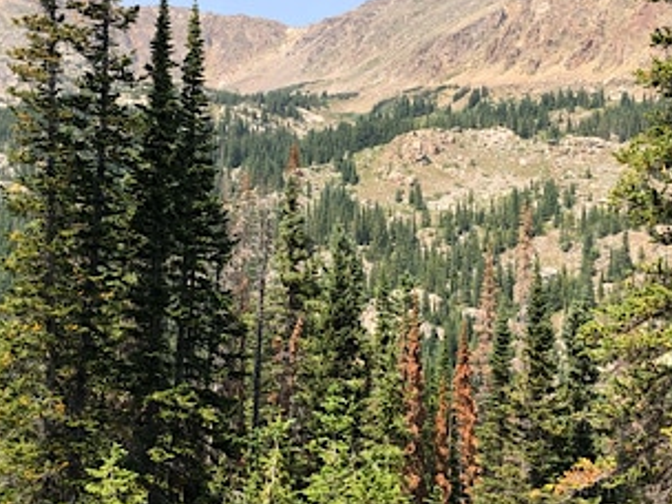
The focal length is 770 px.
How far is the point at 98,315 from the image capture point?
2173 cm

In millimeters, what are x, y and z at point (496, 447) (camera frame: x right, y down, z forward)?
(9827, 12034, 48501)

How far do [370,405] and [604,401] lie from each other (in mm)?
23994

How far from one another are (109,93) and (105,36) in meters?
1.68

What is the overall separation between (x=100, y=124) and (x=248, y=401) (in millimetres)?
37742

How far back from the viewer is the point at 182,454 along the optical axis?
77.0ft

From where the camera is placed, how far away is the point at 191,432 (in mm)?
24412

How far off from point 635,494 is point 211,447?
1542 centimetres

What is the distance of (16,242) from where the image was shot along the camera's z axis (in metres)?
20.6

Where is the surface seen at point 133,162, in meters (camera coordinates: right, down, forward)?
(-6.30, -2.78, 23.52)

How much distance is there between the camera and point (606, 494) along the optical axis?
44.1m

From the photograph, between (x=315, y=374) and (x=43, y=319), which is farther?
(x=315, y=374)

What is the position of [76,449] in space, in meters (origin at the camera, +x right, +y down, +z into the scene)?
(-7.02, 5.31, 20.72)

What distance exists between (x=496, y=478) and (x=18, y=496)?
26.6 meters

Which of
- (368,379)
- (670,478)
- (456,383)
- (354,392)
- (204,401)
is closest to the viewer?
(670,478)

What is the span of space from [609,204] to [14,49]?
49.6 feet

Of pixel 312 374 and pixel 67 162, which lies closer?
pixel 67 162

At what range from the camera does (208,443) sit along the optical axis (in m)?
25.3

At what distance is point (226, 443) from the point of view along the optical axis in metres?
24.8

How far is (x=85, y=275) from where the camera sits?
833 inches

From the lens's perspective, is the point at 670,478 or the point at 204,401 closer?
the point at 670,478

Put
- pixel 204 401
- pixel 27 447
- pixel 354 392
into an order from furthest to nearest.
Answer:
1. pixel 354 392
2. pixel 204 401
3. pixel 27 447

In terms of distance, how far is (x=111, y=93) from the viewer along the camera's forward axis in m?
22.7
